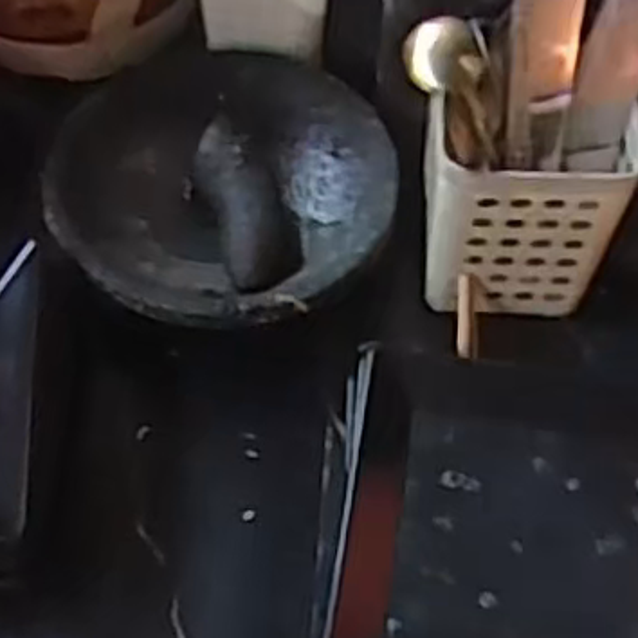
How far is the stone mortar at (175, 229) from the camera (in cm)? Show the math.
Endpoints: (41, 187), (398, 187)
True size ≈ 23.5 cm
Size in pixels = 398 − 41 = 357 px
Focal length ≈ 1130 px
Distance = focal length × true size ÷ size in pixels = 1130 × 23.5 ÷ 357 = 74.4 cm
